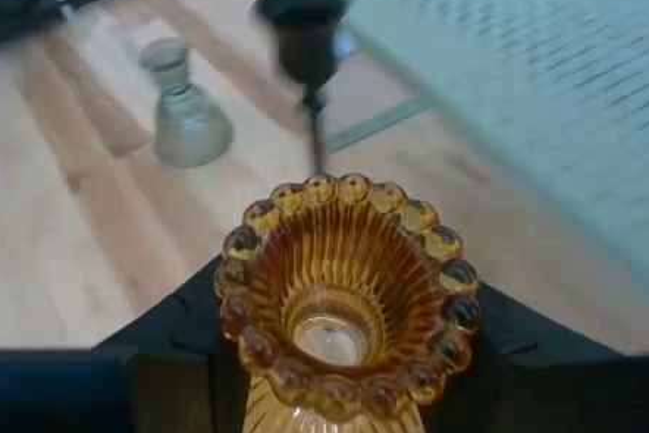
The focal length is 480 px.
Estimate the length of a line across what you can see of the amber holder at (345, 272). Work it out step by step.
True span ≈ 3.8 cm
Opposite edges: (220, 305), (477, 290)
Span in pixels = √((477 − 220)² + (305 − 290)²) = 257 px
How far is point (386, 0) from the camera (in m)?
0.28
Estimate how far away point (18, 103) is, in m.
0.48
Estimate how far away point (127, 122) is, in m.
0.44
